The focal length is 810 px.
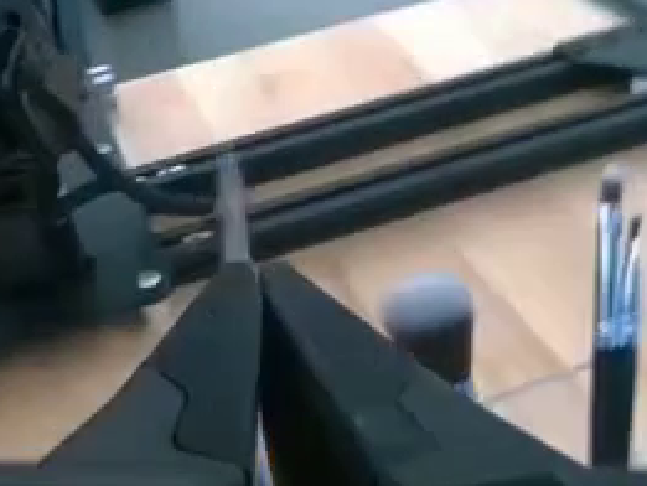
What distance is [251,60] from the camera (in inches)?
19.99

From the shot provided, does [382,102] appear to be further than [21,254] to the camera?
Yes

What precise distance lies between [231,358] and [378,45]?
0.466 meters

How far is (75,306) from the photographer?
1.081ft

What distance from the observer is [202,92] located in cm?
48.3

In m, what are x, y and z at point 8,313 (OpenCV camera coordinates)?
(-0.133, 0.030, 0.324)

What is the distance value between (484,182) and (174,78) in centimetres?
20.1

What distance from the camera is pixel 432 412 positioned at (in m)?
0.071

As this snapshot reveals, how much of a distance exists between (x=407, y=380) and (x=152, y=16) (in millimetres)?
2175

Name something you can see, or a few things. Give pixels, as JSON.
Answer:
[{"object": "thin brush", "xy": [229, 209]}]

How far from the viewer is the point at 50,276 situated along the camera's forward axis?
338 mm

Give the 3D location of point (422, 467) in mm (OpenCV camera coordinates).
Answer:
(7, 16, 62)

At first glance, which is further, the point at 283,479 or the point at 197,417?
the point at 283,479

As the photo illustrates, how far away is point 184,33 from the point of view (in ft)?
6.675

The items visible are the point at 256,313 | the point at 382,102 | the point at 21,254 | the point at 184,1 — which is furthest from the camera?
the point at 184,1

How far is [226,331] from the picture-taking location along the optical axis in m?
0.084

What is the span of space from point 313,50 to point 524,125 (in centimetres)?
14.3

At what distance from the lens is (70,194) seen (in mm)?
326
